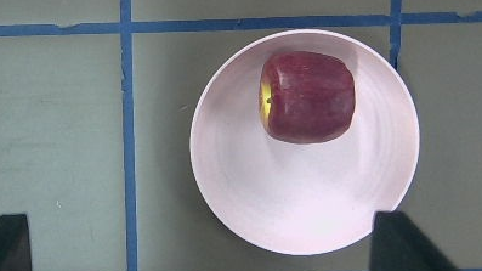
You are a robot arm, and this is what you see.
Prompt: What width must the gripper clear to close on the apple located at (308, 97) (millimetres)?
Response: Maybe 75 millimeters.

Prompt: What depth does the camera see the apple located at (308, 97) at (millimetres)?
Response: 430 millimeters, roughly.

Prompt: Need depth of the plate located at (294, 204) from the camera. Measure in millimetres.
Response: The depth is 513 millimeters.

